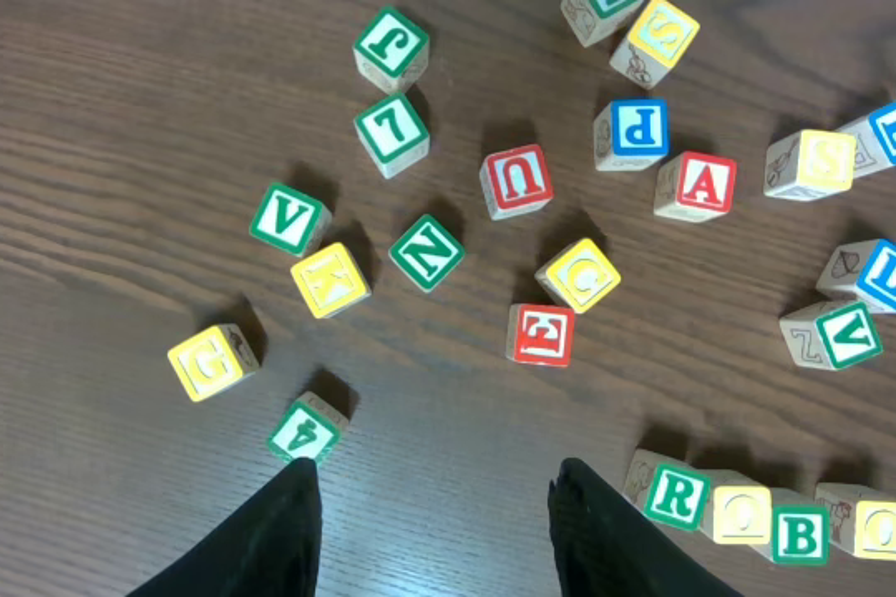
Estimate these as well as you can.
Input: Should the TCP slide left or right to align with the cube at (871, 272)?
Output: It's right for the cube at (871, 272).
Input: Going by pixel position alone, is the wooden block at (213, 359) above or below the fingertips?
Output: In the photo, the wooden block at (213, 359) is above the fingertips.
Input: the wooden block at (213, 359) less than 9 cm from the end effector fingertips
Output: no
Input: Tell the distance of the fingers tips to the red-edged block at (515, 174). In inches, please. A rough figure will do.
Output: About 8 in straight-line.
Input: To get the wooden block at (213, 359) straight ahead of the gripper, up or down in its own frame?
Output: The gripper should go down.
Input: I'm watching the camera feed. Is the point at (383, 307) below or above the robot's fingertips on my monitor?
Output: In the photo, the point at (383, 307) is above the robot's fingertips.
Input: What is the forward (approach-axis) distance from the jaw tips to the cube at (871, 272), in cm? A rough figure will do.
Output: Estimated 19 cm.
